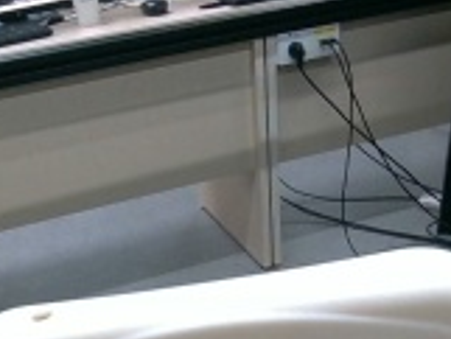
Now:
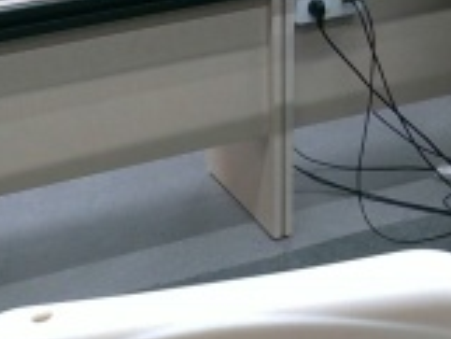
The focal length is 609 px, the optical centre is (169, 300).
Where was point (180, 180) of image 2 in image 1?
[173, 214]
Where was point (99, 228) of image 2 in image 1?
[95, 261]
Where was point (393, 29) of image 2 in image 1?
[368, 69]
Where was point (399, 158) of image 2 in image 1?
[381, 189]
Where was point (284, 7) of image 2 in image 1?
[265, 50]
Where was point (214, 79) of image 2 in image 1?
[201, 118]
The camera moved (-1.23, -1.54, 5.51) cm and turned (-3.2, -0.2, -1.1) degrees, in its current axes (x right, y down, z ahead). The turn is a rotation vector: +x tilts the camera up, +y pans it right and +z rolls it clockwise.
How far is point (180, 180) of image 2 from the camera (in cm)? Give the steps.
In image 1: (173, 214)
Lens distortion: small
With the camera's turn undone = (173, 214) rotated by (3.2, 0.2, 1.1) degrees = (177, 179)
Parallax in x = 177 - 180 = -3 px, too small to triangulate
Depth by eye: about 223.7 cm
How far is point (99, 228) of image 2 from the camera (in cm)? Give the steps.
In image 1: (95, 261)
Lens distortion: small
With the camera's turn undone = (95, 261) rotated by (3.2, 0.2, 1.1) degrees = (98, 225)
Parallax in y = 225 - 228 = -3 px, too small to triangulate
Depth by eye: about 202.5 cm
